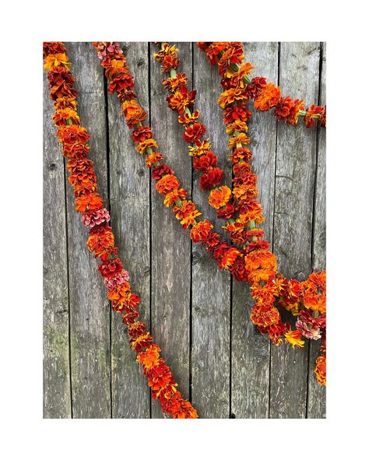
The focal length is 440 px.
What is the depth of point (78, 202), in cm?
91.2
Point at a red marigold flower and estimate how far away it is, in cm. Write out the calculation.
Pixel: (72, 135)
Endpoints: (57, 135), (89, 135)
Apparent size = 89 − 57 = 32 px
True size ≈ 6.5 cm
Depth = focal length × true size ÷ apparent size = 440 × 6.5 ÷ 32 = 89.4 cm
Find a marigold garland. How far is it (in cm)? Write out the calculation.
Pixel: (100, 222)
Endpoints: (53, 42), (165, 412)
Apparent size = √((165 − 53)² + (412 − 42)²) = 387 px
True size ≈ 80.0 cm
Depth = focal length × true size ÷ apparent size = 440 × 80.0 ÷ 387 = 91.0 cm
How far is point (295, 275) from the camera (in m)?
0.946
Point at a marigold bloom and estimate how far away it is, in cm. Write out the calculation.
Pixel: (321, 370)
Endpoints: (320, 356), (321, 385)
Apparent size = √((321 − 320)² + (385 − 356)²) = 29 px
True size ≈ 6.2 cm
Depth = focal length × true size ÷ apparent size = 440 × 6.2 ÷ 29 = 94.1 cm
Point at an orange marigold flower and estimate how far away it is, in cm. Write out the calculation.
Pixel: (314, 292)
Endpoints: (314, 273), (314, 310)
Apparent size = 310 − 273 = 37 px
True size ≈ 7.4 cm
Depth = focal length × true size ÷ apparent size = 440 × 7.4 ÷ 37 = 88.0 cm
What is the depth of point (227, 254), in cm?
88.8
